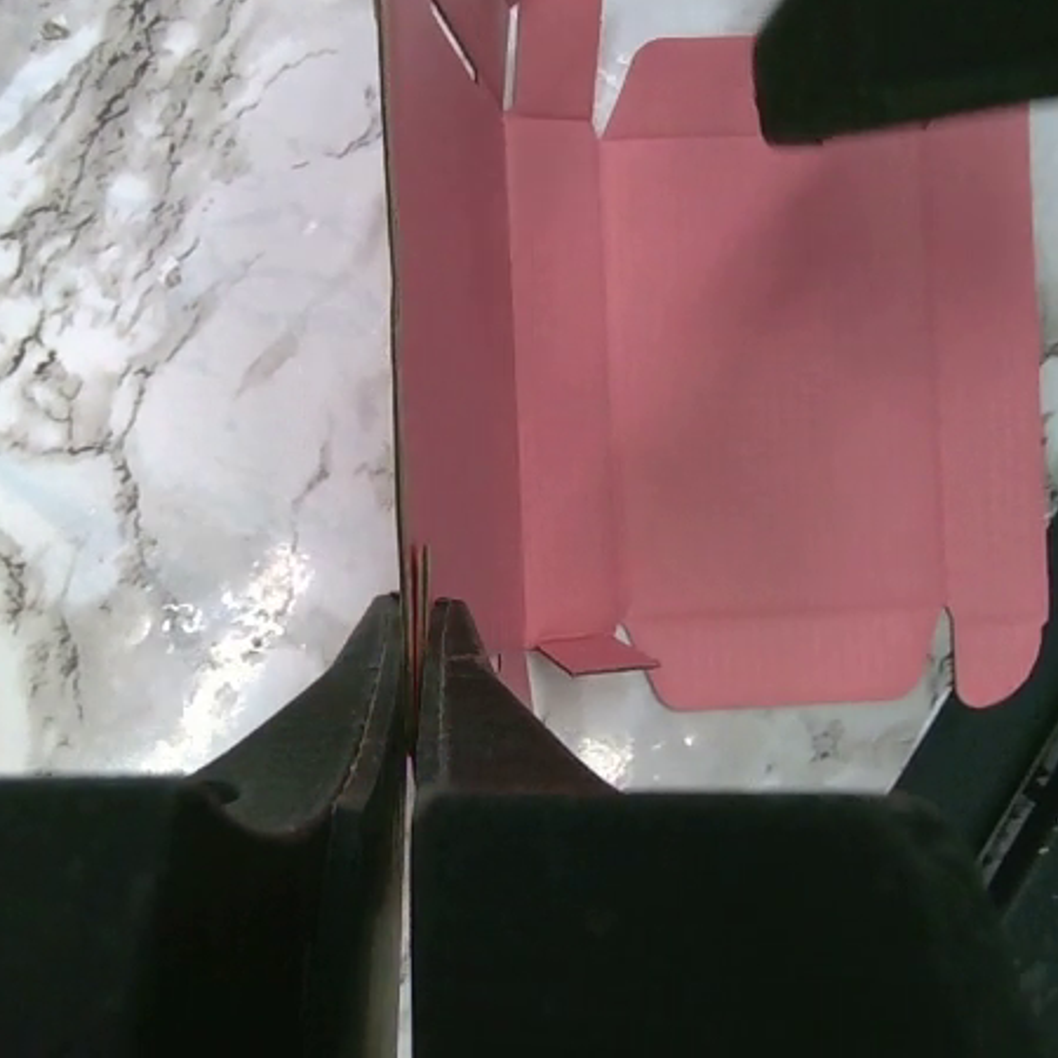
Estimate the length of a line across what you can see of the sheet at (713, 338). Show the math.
Real size: about 16.4 cm
Opposite edges: (707, 36), (722, 706)
Apparent size = sqrt((722 - 707)^2 + (706 - 36)^2) = 670 px
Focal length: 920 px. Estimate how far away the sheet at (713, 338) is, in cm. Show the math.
Distance from the camera = focal length * real size / apparent size = 920 * 16.4 / 670 = 22.5 cm
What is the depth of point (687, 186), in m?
0.22
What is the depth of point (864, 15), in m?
0.09
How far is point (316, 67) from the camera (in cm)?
22.8
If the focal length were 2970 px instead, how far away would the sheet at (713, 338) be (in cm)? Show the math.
Distance from the camera = focal length * real size / apparent size = 2970 * 16.4 / 670 = 72.7 cm
